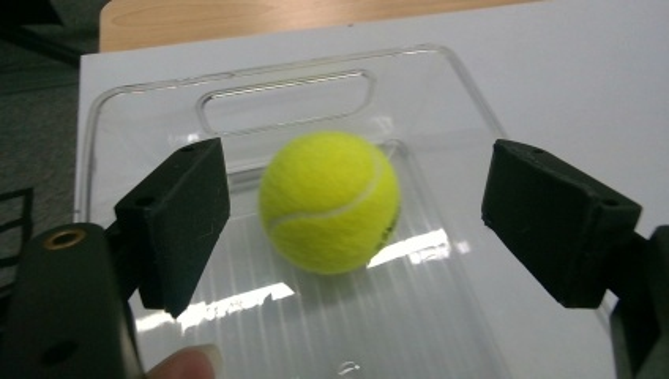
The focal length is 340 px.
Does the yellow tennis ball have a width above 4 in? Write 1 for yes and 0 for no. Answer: 0
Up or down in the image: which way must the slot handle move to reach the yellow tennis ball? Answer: down
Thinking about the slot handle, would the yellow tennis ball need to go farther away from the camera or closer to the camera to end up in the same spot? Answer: farther
